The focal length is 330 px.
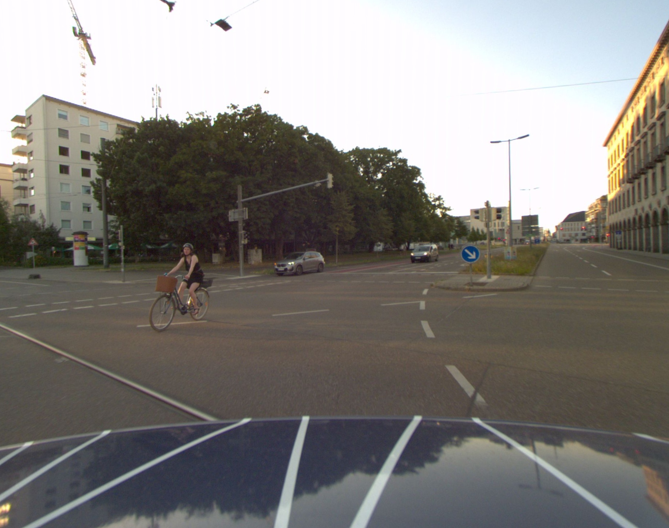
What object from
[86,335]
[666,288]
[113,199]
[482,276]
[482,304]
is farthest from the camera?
[113,199]

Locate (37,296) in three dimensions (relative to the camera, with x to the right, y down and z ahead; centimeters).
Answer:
(-1242, 138, 1285)

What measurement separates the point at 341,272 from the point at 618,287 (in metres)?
14.4

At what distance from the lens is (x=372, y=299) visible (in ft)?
35.8

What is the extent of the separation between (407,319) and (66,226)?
5780 centimetres

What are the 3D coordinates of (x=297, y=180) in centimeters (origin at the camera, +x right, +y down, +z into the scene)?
(-355, -772, 2994)

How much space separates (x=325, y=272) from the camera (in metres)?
24.8

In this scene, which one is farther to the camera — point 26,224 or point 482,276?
point 26,224

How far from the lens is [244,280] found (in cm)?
2034

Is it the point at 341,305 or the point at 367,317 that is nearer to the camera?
the point at 367,317

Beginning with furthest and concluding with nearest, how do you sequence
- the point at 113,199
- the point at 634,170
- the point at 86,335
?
the point at 634,170, the point at 113,199, the point at 86,335

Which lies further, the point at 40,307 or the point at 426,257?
the point at 426,257

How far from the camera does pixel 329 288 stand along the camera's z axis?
14.8 meters

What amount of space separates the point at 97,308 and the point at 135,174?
21246 millimetres

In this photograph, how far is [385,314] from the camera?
8359 mm

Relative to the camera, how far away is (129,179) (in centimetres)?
2466

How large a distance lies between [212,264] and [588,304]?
2926 centimetres

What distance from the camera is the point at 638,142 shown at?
43.9 m

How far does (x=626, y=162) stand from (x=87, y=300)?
6858 cm

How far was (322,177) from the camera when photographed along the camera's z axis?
33.4 meters

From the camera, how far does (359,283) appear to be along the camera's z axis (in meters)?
16.3

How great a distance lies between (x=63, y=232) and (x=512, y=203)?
187 feet

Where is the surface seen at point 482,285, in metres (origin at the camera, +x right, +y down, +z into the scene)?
(5.62, 0.81, 13.34)
